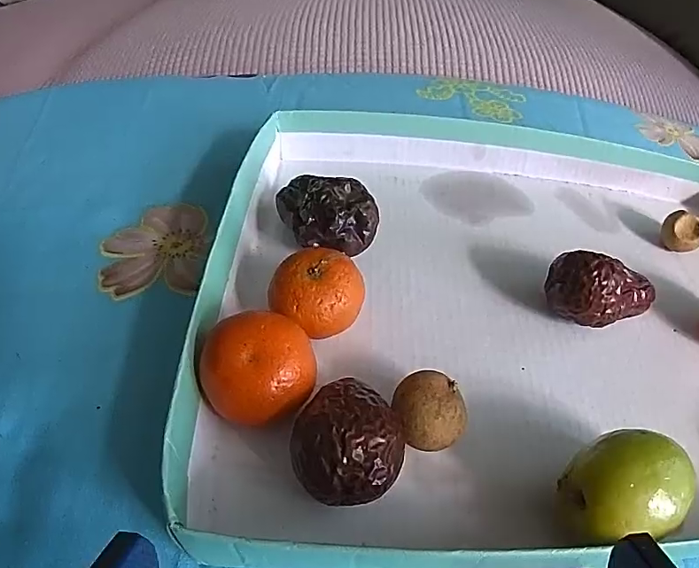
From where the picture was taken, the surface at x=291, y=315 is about 197 mm away.
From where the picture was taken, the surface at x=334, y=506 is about 165 mm away.
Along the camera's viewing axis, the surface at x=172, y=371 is 205 mm out.
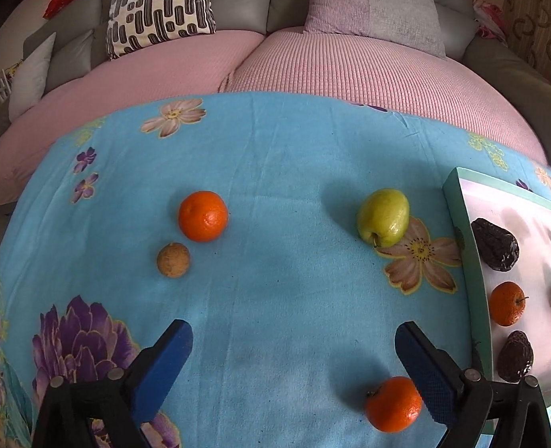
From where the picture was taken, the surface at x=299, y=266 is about 170 mm away.
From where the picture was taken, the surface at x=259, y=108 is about 272 mm away.
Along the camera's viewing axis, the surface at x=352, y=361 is 132 mm out.
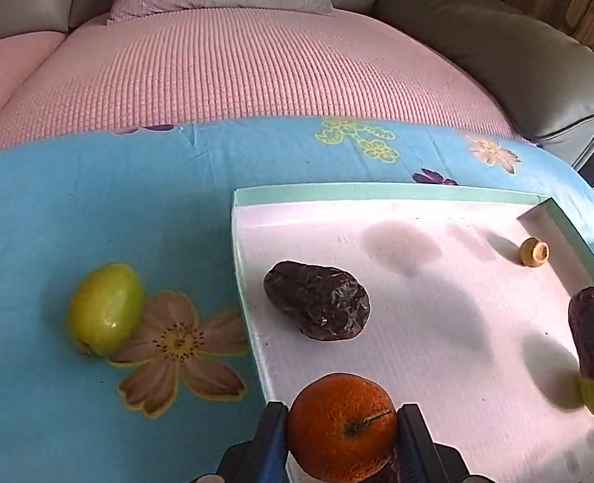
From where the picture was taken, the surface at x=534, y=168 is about 399 mm away.
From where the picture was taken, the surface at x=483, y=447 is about 164 mm away.
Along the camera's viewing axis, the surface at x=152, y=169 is 271 mm out.
